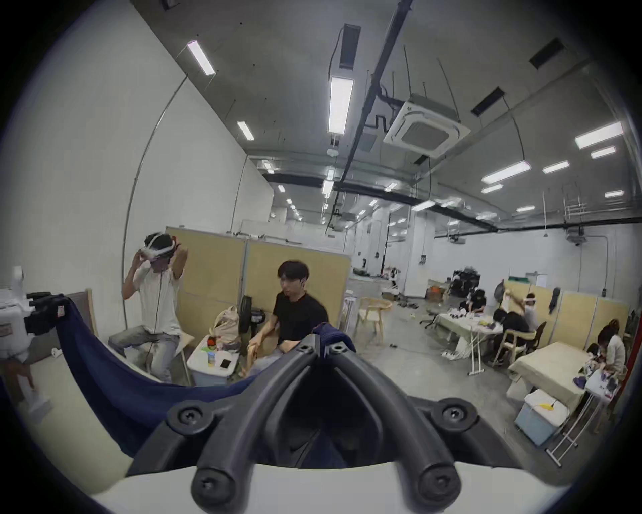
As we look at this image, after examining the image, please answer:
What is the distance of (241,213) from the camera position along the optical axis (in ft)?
12.232

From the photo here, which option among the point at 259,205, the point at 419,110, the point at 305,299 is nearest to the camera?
the point at 305,299

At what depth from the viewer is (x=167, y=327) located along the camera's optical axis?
1057 millimetres

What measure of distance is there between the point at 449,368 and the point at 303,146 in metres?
7.454

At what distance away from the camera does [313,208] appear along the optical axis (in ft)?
22.001

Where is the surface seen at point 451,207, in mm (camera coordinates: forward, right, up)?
(6183, 5118, 1933)

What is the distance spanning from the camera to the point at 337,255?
5.590 ft

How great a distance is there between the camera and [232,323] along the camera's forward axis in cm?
160.7

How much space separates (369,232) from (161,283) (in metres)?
6.755

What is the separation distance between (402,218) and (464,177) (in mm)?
3040

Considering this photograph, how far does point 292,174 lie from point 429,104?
502.8 cm

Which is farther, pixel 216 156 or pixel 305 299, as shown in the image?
pixel 216 156

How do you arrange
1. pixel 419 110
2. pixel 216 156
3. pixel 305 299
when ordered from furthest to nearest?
pixel 216 156
pixel 419 110
pixel 305 299

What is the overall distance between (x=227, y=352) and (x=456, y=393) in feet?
8.438

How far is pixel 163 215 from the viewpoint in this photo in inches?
62.00

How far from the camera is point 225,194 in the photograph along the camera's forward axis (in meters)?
2.899

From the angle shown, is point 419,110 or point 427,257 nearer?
point 419,110

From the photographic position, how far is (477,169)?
4434 millimetres

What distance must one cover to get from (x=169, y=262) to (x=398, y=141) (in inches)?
129.84

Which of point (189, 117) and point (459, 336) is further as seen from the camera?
point (459, 336)

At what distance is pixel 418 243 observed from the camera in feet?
22.315

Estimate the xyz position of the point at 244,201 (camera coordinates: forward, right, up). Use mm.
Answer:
(3756, -1645, 1183)

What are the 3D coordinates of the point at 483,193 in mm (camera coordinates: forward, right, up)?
(5594, 6592, 2587)
